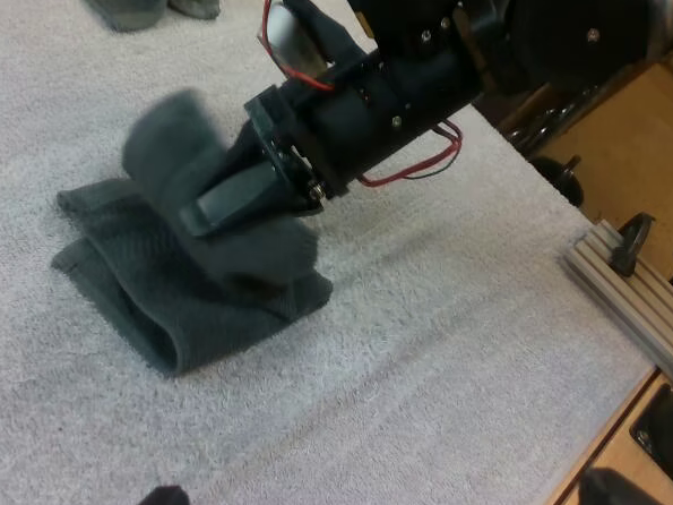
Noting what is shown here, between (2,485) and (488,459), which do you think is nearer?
(2,485)

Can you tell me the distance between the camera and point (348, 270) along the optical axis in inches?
19.98

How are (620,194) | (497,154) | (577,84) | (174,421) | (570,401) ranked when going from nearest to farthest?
(577,84)
(174,421)
(570,401)
(497,154)
(620,194)

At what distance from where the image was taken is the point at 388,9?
0.301 metres

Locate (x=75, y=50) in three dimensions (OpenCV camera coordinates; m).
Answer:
(-0.192, -0.148, 0.516)

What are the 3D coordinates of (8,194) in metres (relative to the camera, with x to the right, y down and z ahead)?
(-0.200, -0.036, 0.429)

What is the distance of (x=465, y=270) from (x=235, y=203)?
0.883 feet

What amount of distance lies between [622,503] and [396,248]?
454mm

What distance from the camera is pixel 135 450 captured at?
37.4 centimetres

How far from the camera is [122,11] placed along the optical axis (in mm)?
551

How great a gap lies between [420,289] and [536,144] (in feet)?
2.082

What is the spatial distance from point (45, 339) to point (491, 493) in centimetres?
29.2

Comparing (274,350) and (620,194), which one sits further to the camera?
(620,194)

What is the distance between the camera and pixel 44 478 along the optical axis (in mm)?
349

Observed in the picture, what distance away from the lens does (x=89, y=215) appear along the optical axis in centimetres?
43.4

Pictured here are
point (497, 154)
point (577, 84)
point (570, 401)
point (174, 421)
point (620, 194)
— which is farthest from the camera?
point (620, 194)

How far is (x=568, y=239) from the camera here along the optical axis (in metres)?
0.636

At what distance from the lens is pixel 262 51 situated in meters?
0.605

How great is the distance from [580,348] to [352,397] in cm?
22.3

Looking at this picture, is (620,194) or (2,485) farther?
(620,194)

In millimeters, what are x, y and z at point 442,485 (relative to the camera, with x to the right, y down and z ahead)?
(68, 149, 439)

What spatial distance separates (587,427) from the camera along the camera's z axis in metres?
0.517

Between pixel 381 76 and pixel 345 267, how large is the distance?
21.0 centimetres
